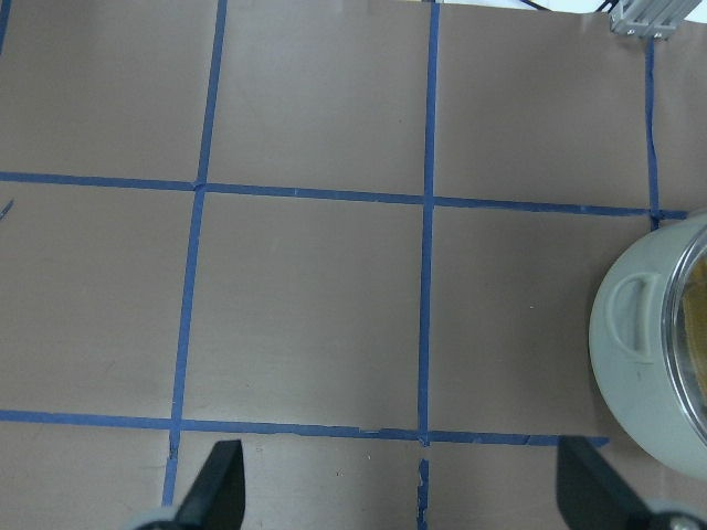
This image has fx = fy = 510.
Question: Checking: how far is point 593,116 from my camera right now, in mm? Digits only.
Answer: 564

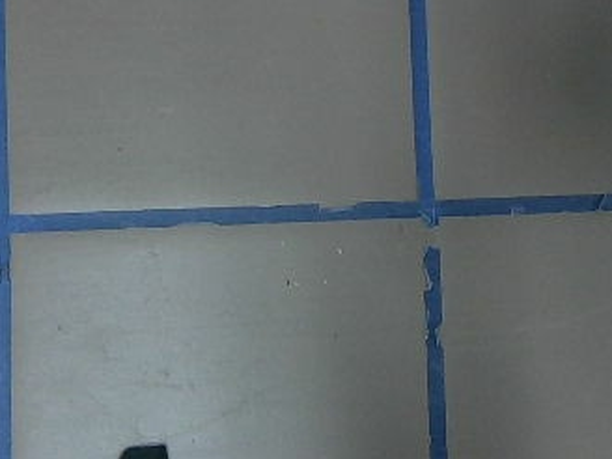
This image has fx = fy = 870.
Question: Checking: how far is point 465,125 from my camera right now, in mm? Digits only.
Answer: 496

